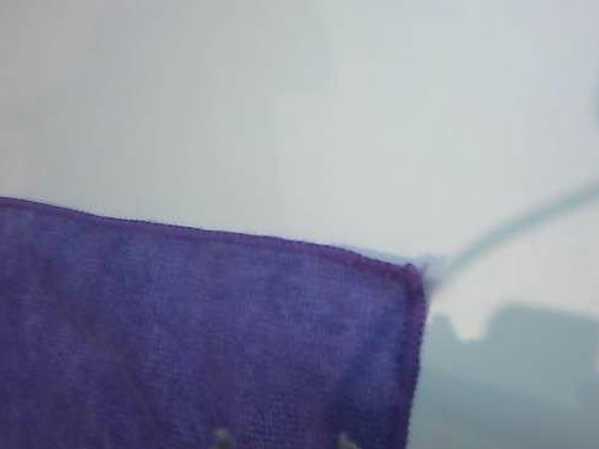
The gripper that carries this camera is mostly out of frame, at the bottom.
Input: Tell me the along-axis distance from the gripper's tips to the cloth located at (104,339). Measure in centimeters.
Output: 8.6
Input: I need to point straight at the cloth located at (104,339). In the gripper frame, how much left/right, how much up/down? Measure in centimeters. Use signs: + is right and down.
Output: -7.7, 5.8
